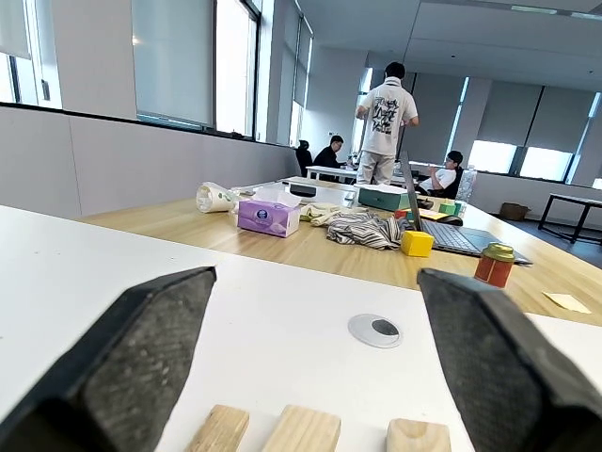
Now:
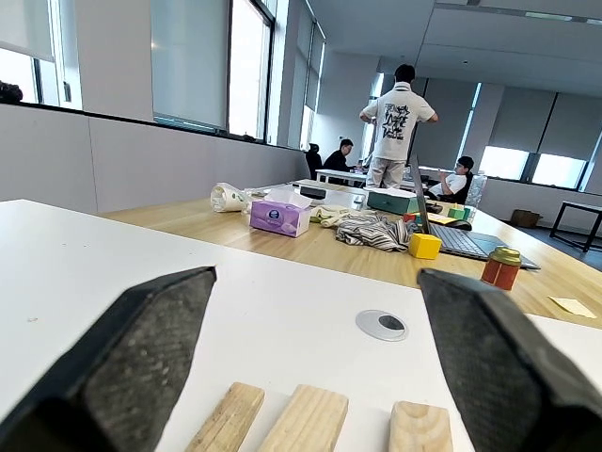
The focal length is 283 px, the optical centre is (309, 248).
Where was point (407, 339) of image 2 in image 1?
[402, 345]
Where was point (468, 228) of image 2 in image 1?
[460, 223]
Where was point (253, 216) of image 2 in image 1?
[240, 216]
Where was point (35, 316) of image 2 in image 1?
[0, 335]
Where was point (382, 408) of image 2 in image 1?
[377, 424]
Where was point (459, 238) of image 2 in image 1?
[451, 234]
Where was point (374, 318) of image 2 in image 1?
[367, 323]
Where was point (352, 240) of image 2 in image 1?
[343, 239]
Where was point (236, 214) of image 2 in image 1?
[223, 214]
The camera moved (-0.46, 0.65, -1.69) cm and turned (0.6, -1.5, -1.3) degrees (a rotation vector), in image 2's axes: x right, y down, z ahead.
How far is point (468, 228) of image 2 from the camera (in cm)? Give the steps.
Match in image 1: (460, 223)
Lens distortion: small
Corrected for the turn = (460, 223) rotated by (-0.6, 1.5, 1.3) degrees = (470, 229)
Disparity in x = 470 − 468 = 2 px, too small to triangulate
Depth by eye ≈ 89.0 cm
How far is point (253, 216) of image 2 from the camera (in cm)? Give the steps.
Match in image 1: (240, 216)
Lens distortion: small
Corrected for the turn = (240, 216) rotated by (-0.6, 1.5, 1.3) degrees = (249, 218)
Disparity in x = 249 − 253 = -4 px, too small to triangulate
Depth by eye ≈ 64.3 cm
